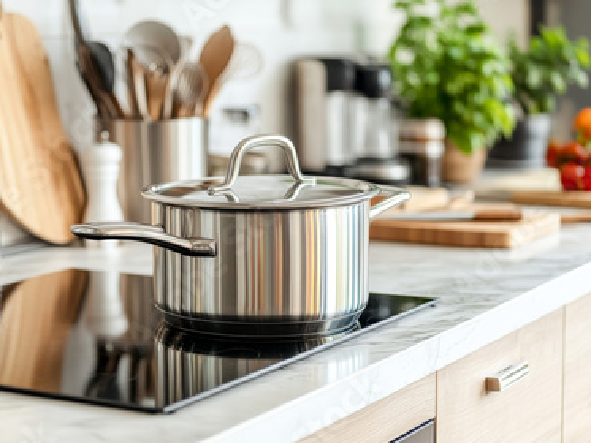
### Does the pepper grinder appear deeper in the image than the stainless steel pot? Format: JSON
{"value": true}

### Could you figure out which of the spot at pixel (588, 192) and the glass pot lid is farther away? Format: JSON
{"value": "spot at pixel (588, 192)"}

### Can you tell me which is farther away, the stainless steel utensil holder seen at (157, 157) or the spot at pixel (441, 132)? Format: JSON
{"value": "spot at pixel (441, 132)"}

### What's the camera depth reading for the spot at pixel (569, 329)? [feet] Format: JSON
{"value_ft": 6.6}

### What's the camera's distance to the spot at pixel (480, 60)? [feet] Format: JSON
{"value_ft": 9.3}

### Between the stainless steel utensil holder seen at (157, 157) and the stainless steel pot seen at (259, 247), what's the distance? [feet] Format: JSON
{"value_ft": 2.0}

### What's the as-the-crow-flies distance from the pepper grinder seen at (102, 182) to the spot at pixel (588, 192)? [feet] Format: JSON
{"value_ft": 2.8}

